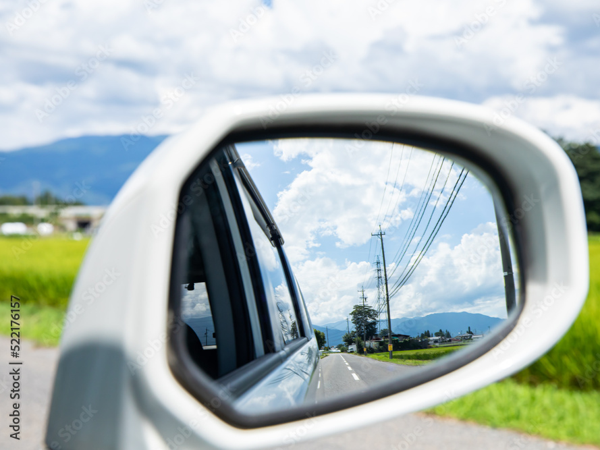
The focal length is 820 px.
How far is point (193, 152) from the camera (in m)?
0.35
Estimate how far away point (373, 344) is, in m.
0.42
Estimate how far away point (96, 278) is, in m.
0.35
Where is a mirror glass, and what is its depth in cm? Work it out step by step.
Location: (339, 267)
Edge pixels: (182, 291), (511, 243)
Size in the image = sqrt((511 - 182)^2 + (291 - 243)^2) = 332 px
Actual size: about 18.0 cm
Depth = focal length * actual size / size in the image = 820 * 18.0 / 332 = 44.5 cm
